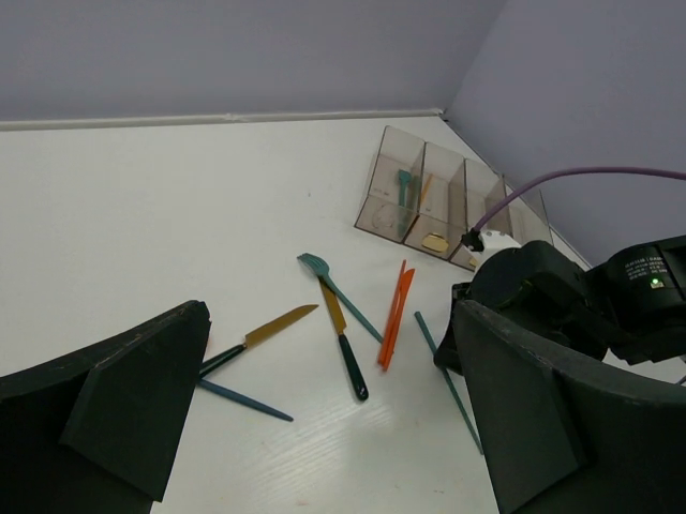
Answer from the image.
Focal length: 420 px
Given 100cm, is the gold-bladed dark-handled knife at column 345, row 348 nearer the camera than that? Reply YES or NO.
YES
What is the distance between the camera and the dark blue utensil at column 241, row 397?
The dark blue utensil at column 241, row 397 sits about 41.3cm away.
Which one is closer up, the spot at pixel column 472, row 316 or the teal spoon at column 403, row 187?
the spot at pixel column 472, row 316
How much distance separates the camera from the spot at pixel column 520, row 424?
9.3cm.
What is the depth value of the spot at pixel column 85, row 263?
46.0cm or so.
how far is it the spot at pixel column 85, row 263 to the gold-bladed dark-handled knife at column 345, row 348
About 30.5cm apart.
